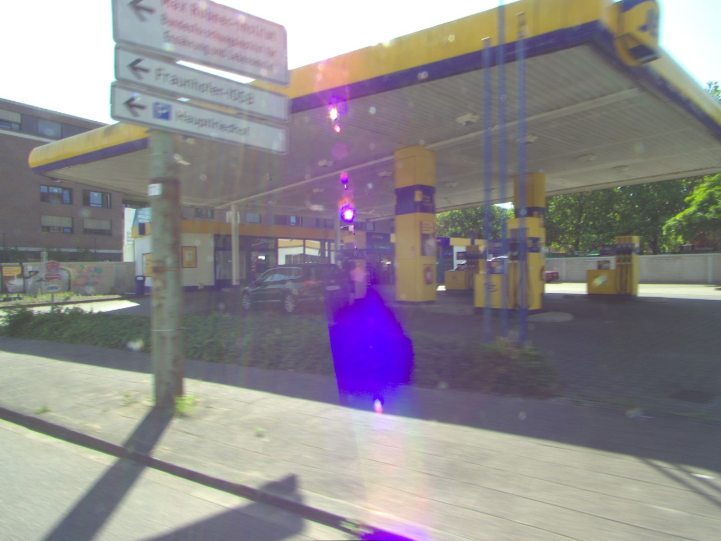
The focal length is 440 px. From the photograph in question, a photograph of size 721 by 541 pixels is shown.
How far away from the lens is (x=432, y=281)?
1332 centimetres

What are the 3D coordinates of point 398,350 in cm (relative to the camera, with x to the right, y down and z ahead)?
(49, 101, 578)

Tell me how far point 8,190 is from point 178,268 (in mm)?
48970

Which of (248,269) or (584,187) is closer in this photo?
(584,187)

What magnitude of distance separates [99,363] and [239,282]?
1601 cm

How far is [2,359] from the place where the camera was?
7.70 meters

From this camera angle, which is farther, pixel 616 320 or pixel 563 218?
pixel 563 218

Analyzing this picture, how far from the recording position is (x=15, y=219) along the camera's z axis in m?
41.9

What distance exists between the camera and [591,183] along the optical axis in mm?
19787

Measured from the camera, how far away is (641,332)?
29.4ft

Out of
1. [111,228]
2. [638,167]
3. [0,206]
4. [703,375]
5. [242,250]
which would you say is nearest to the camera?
[703,375]

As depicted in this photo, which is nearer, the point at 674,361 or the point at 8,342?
the point at 674,361

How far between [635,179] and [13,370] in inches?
853

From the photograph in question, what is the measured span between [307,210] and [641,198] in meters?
31.8

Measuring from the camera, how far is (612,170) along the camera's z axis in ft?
56.1

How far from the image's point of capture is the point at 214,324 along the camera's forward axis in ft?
27.7

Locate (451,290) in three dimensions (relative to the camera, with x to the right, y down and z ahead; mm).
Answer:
(4264, 904, 20704)

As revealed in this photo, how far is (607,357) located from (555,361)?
3.09ft

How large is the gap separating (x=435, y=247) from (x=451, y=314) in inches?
97.1

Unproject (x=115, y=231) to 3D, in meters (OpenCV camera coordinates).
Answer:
(-27.46, -4.14, 49.35)

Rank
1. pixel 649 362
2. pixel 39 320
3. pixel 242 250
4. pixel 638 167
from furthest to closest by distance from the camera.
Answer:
pixel 242 250 → pixel 638 167 → pixel 39 320 → pixel 649 362

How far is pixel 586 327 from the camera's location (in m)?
9.42

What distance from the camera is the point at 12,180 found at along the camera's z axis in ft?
138
